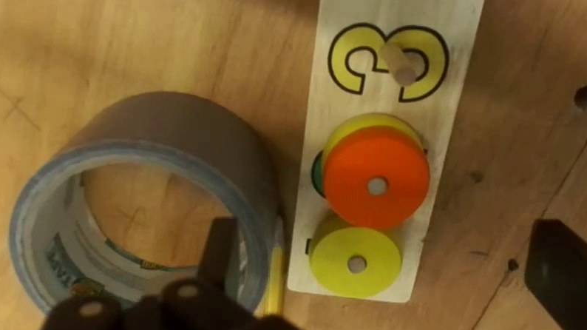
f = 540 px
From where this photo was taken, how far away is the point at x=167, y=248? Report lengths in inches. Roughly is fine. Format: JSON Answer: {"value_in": 9}
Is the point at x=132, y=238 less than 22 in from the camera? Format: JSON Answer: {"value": true}
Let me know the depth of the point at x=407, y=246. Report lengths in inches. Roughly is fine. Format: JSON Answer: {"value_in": 9}
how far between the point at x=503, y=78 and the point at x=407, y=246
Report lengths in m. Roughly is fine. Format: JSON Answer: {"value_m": 0.08}
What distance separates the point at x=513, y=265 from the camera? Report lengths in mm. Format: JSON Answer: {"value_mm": 236}
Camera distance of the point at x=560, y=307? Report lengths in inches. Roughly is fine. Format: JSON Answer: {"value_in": 6}
